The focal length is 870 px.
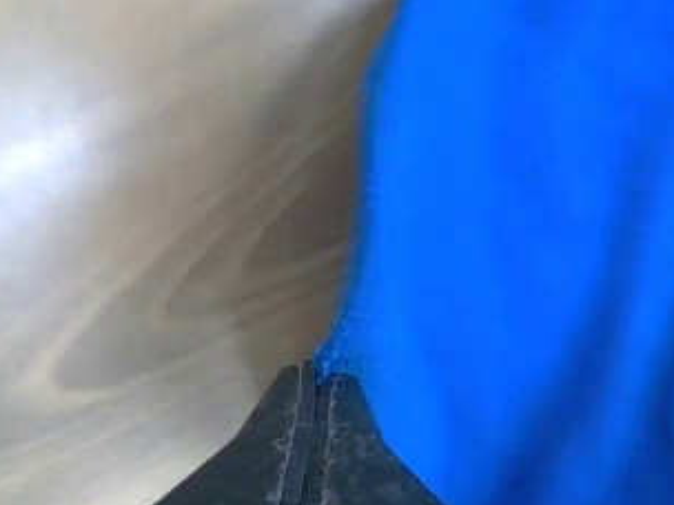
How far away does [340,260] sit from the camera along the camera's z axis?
0.252 m

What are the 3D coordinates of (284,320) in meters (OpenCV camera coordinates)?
(-0.015, 0.020, 0.251)

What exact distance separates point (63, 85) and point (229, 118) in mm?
44

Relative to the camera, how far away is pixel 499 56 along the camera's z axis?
23.5 cm

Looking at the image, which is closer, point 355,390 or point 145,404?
point 355,390

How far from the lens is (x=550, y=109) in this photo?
238 mm

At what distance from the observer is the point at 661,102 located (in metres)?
0.243

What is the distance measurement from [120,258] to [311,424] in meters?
0.139

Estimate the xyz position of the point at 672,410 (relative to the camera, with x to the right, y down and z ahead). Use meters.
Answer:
(0.096, 0.045, 0.244)

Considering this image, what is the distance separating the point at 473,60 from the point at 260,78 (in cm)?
5.8

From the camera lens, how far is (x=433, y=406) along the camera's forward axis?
9.15 inches

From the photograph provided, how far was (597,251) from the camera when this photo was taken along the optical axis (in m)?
0.243

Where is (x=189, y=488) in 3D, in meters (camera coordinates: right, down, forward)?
(-0.016, 0.025, 0.093)

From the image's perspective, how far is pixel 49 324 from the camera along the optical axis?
0.782 feet

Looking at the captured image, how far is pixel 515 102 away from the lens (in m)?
0.236

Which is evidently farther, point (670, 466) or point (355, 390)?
point (670, 466)

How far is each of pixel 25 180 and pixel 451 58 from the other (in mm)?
117

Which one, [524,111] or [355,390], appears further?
[524,111]

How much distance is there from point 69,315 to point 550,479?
142 mm

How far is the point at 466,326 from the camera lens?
23.7 cm

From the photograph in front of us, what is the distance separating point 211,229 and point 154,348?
38mm
